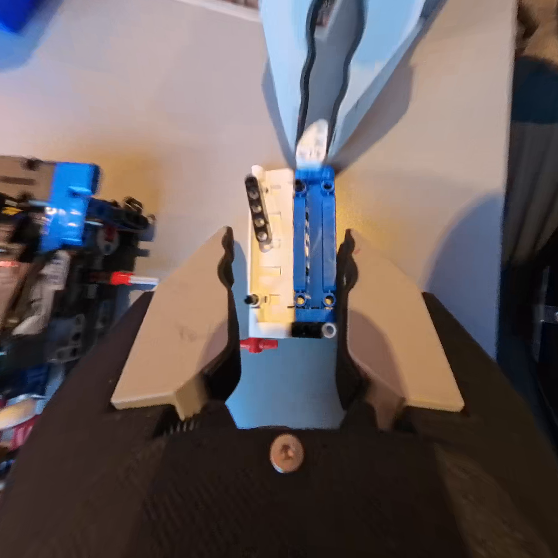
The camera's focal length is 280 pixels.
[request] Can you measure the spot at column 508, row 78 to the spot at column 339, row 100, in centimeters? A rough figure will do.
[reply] About 13 centimeters
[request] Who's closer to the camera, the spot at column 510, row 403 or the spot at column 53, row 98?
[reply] The spot at column 510, row 403
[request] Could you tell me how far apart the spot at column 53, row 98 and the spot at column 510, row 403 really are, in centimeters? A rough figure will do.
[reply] About 28 centimeters
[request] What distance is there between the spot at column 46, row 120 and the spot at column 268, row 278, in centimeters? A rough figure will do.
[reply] About 18 centimeters
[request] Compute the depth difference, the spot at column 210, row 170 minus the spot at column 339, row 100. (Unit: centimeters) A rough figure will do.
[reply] About 5 centimeters
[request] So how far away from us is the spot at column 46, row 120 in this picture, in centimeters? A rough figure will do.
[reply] About 19 centimeters
